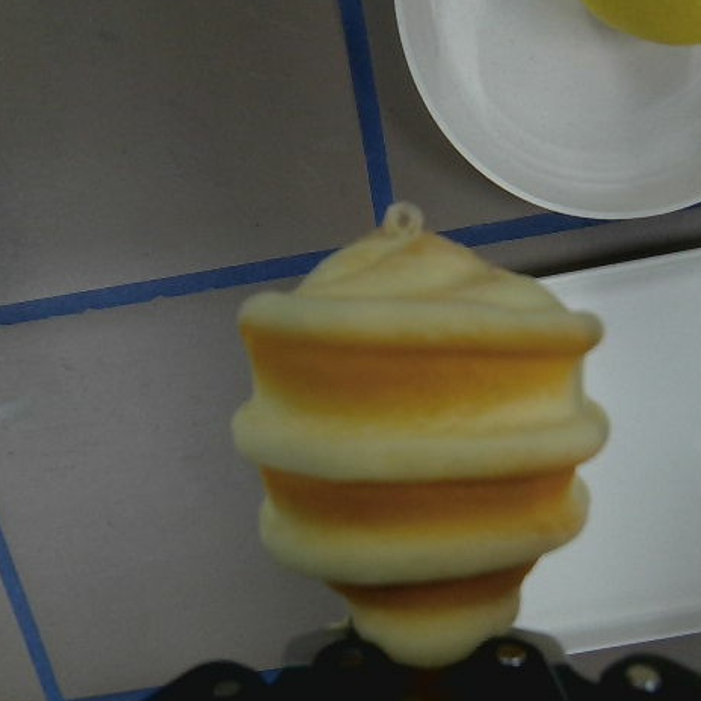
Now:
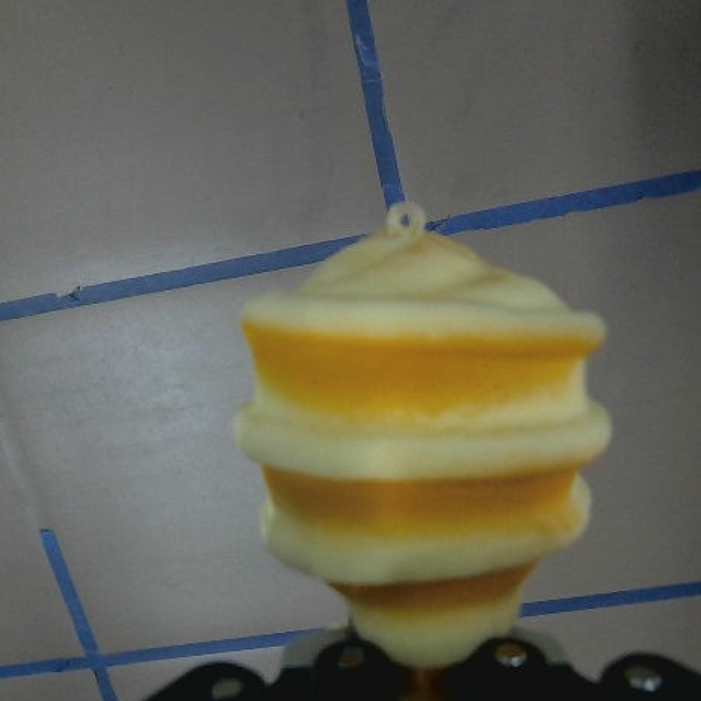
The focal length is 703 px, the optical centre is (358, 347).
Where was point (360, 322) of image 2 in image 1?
moved
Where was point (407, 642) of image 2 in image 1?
moved
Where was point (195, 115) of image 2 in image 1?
out of view
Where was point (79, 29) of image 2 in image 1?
out of view
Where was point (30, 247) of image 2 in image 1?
out of view
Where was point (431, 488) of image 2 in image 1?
moved
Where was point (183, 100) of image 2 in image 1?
out of view
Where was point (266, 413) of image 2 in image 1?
moved
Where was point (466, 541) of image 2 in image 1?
moved
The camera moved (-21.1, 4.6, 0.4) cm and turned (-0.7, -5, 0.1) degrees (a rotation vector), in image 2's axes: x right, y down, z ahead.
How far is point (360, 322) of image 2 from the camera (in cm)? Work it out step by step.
In image 1: it moved, so can't triangulate
Depth ≈ 11.3 cm
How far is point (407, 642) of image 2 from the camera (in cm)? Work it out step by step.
In image 1: it moved, so can't triangulate
Depth ≈ 11.1 cm
